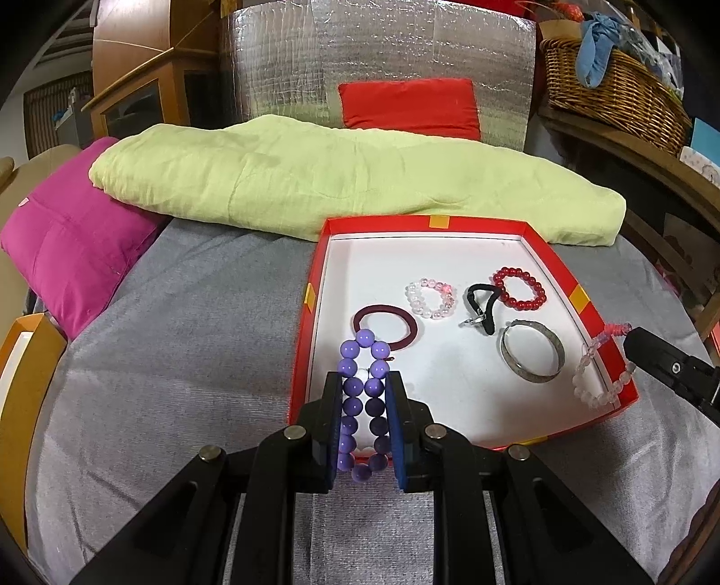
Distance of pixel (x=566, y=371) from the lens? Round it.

0.18 metres

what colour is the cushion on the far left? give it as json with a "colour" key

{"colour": "pink"}

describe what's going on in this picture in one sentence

a gripper holds a beaded bracelet in front of a shallow red-rimmed tray with several other bracelets in it, on a grey cloth surface with pillows around.

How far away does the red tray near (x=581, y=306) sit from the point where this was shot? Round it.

0.21 metres

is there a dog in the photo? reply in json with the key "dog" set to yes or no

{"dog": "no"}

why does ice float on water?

ice is less dense than liquid water because water expands when it freezes.

